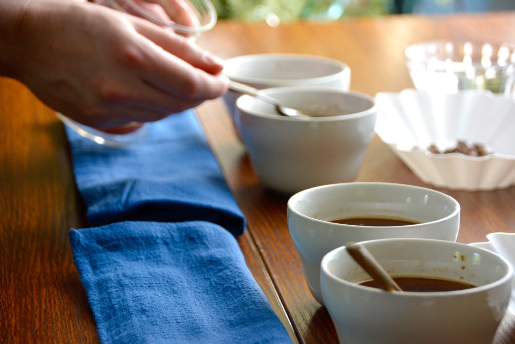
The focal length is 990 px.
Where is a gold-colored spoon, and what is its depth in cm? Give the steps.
Location: (372, 266)
Edges: (350, 244), (398, 291)
Span in pixels = sqrt((398 - 350)**2 + (291 - 244)**2) = 67 px
True span ~ 3.2 cm
Distance = focal length * true span / span in pixels = 990 * 3.2 / 67 = 47.3 cm
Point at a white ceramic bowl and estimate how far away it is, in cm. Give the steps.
Location: (364, 205)
Edges: (290, 230), (457, 203)
Span in pixels = sqrt((457 - 290)**2 + (230 - 203)**2) = 169 px
True span ~ 9.7 cm
Distance = focal length * true span / span in pixels = 990 * 9.7 / 169 = 56.8 cm
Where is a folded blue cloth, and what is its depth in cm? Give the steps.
Location: (155, 178)
Edges: (74, 167), (228, 187)
Span in pixels = sqrt((228 - 74)**2 + (187 - 167)**2) = 155 px
True span ~ 11.3 cm
Distance = focal length * true span / span in pixels = 990 * 11.3 / 155 = 72.2 cm
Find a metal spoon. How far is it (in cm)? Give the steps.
Location: (265, 98)
Edges: (230, 82), (309, 115)
Span in pixels = sqrt((309 - 230)**2 + (115 - 82)**2) = 86 px
True span ~ 6.6 cm
Distance = focal length * true span / span in pixels = 990 * 6.6 / 86 = 76.0 cm
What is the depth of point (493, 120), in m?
0.800
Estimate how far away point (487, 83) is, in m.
0.897
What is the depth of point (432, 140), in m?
0.800
